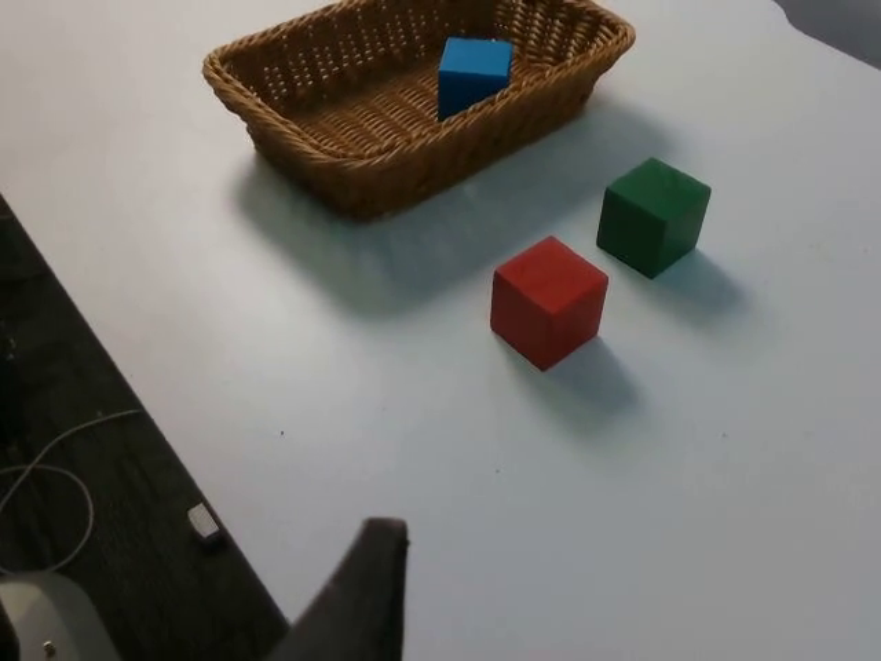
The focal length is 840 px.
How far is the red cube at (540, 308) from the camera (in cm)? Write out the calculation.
Real span ≈ 6.7 cm
Opposite edges: (510, 343), (583, 259)
Apparent span = √((583 - 510)² + (343 - 259)²) = 111 px
Distance from the camera = focal length · real span / apparent span = 840 · 6.7 / 111 = 50.7 cm
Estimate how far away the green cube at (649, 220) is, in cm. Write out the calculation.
Real span ≈ 6.8 cm
Opposite edges: (628, 263), (675, 169)
Apparent span = √((675 - 628)² + (263 - 169)²) = 105 px
Distance from the camera = focal length · real span / apparent span = 840 · 6.8 / 105 = 54.4 cm
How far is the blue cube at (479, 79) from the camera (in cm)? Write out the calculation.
Real span ≈ 5.2 cm
Opposite edges: (438, 77), (508, 82)
Apparent span = √((508 - 438)² + (82 - 77)²) = 70 px
Distance from the camera = focal length · real span / apparent span = 840 · 5.2 / 70 = 62.4 cm
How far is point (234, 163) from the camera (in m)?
0.648
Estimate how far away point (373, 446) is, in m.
0.472
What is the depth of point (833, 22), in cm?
84.1
